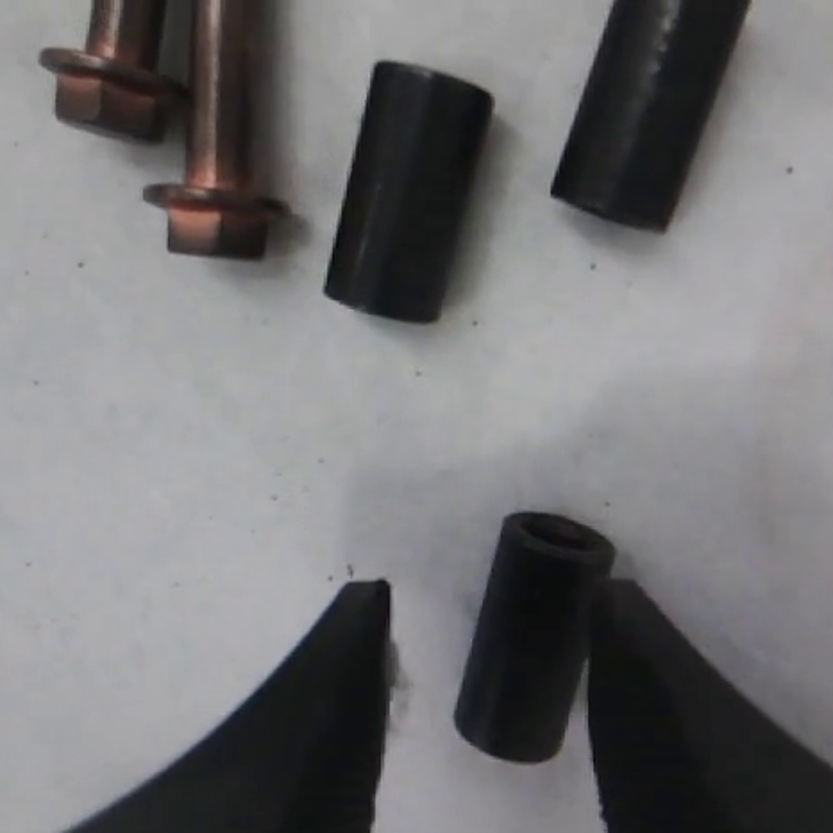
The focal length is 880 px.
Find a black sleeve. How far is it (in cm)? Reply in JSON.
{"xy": [531, 635], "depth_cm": 13.2}
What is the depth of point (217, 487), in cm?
15.0
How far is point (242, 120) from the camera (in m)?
0.13
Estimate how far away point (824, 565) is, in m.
0.14
